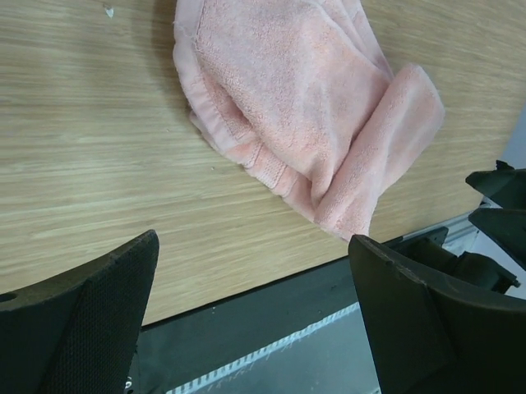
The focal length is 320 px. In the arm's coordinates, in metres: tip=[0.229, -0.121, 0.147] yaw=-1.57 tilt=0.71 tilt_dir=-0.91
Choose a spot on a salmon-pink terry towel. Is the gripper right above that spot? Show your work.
Salmon-pink terry towel: pixel (291, 88)
Spot straight below the gripper: (156, 156)
Error right in the image: about 0.098 m
Error up in the image: about 0.048 m
Image right, in the arm's axes = (cos(yaw), sin(yaw)) = (cos(-1.57), sin(-1.57)) = (0.001, -1.000)
Image up, in the arm's axes = (-sin(yaw), cos(yaw)) = (1.000, 0.001)
Move = error right * image right + error up * image up = 0.098 * (0.001, -1.000) + 0.048 * (1.000, 0.001) = (0.048, -0.098) m
Goal = tip + move = (0.229, -0.121) + (0.048, -0.098) = (0.277, -0.219) m
Length of the move = sqrt(0.048^2 + (-0.098)^2) = 0.109 m
Lined up (within 0.02 m)? 0.109 >= 0.02, so no
